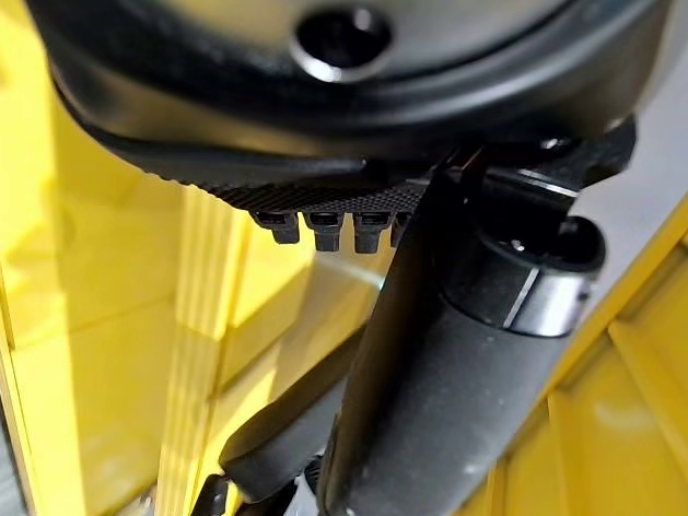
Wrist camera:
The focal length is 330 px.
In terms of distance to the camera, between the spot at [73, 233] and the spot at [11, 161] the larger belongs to the spot at [73, 233].
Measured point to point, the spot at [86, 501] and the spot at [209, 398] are 85 centimetres apart.
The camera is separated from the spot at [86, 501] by 81 centimetres.
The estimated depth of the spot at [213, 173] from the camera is 6 centimetres.
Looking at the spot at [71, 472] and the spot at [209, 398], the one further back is the spot at [71, 472].
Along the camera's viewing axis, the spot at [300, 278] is 34 centimetres out.
